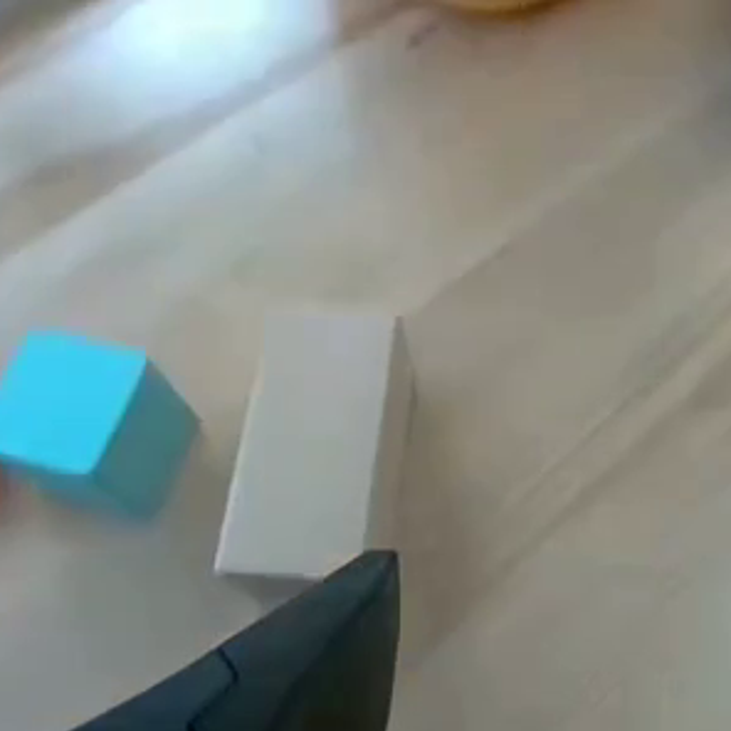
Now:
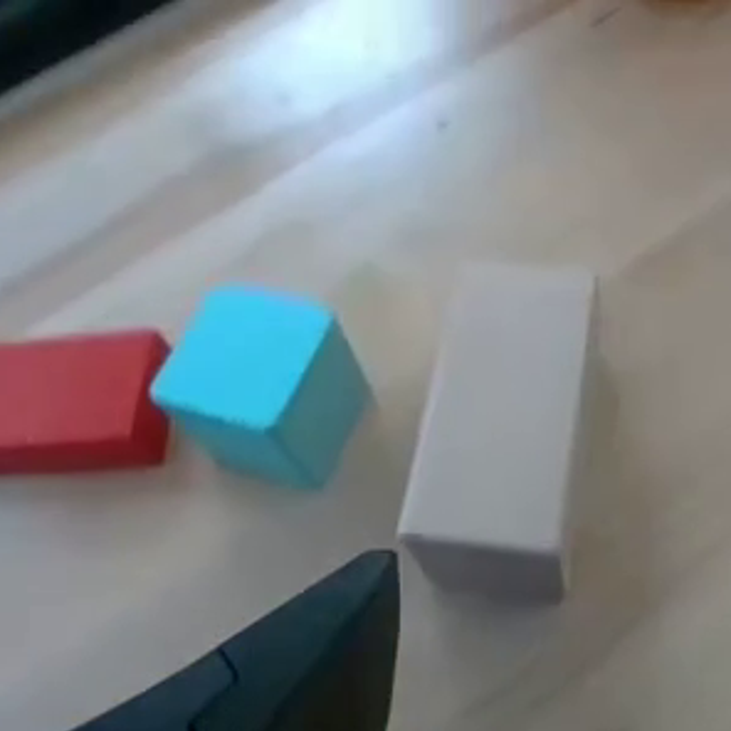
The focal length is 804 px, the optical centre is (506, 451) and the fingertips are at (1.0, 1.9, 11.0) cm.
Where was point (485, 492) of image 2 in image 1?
[294, 529]
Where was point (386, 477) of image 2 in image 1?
[211, 507]
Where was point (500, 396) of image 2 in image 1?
[307, 437]
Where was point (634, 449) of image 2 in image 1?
[446, 468]
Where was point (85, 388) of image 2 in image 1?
out of view
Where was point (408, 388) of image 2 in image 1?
[233, 416]
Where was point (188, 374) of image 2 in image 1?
[5, 422]
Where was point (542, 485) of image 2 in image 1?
[345, 518]
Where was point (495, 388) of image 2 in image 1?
[302, 430]
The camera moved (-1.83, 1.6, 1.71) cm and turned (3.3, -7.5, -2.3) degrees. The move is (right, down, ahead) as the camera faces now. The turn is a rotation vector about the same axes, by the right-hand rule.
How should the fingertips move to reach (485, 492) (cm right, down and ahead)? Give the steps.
Same point in image 1: (294, 529)
Lens distortion: small
Corrected for the turn = (294, 529) rotated by (-3.3, 7.5, 2.3) degrees = (399, 567)
Parallax in x = 399 - 485 = -86 px
Pixels from centre = 399 - 506 = -107 px
Depth = (focal length * move right - pixels from centre * move ahead) / parallax = (804 * (-1.83) - (-107) * 1.71) / (-86) = (-1471.32 - (-182.97)) / (-86) = -1288.35 / (-86) = 15.0 cm
Right of the camera = (x - centre x) * depth / focal length = (485 - 506) * 15.0 / 804 = -0.4 cm
Down from the camera = (y - centre y) * depth / focal length = (492 - 451) * 15.0 / 804 = 0.8 cm
Offset = (right, down, depth) - fingertips = (-0.4, 0.8, 15.0) - (1.0, 1.9, 11.0) = (-1.4, -1.1, 4.0) cm
Between the fingers? no
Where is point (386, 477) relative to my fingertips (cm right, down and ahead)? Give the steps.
Same point in image 1: (211, 507)
Lens distortion: small
Corrected for the turn = (211, 507) rotated by (-3.3, 7.5, 2.3) degrees = (322, 541)
Parallax in x = 322 - 386 = -64 px
Pixels from centre = 322 - 506 = -184 px
Depth = (focal length * move right - pixels from centre * move ahead) / parallax = (804 * (-1.83) - (-184) * 1.71) / (-64) = (-1471.32 - (-314.64)) / (-64) = -1156.68 / (-64) = 18.1 cm
Right of the camera = (x - centre x) * depth / focal length = (386 - 506) * 18.1 / 804 = -2.7 cm
Down from the camera = (y - centre y) * depth / focal length = (477 - 451) * 18.1 / 804 = 0.6 cm
Offset = (right, down, depth) - fingertips = (-2.7, 0.6, 18.1) - (1.0, 1.9, 11.0) = (-3.7, -1.3, 7.1) cm
Between the fingers? no
